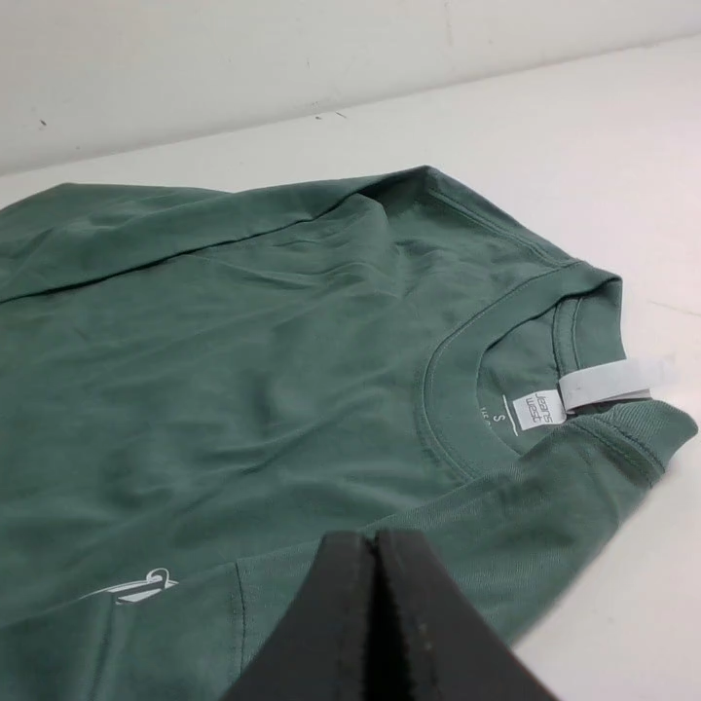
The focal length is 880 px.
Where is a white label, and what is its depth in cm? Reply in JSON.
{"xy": [536, 407], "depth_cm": 37.7}
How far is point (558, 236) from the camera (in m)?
0.504
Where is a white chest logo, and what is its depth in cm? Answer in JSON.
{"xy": [129, 592], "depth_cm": 32.8}
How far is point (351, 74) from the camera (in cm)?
74.7
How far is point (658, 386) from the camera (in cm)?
37.9
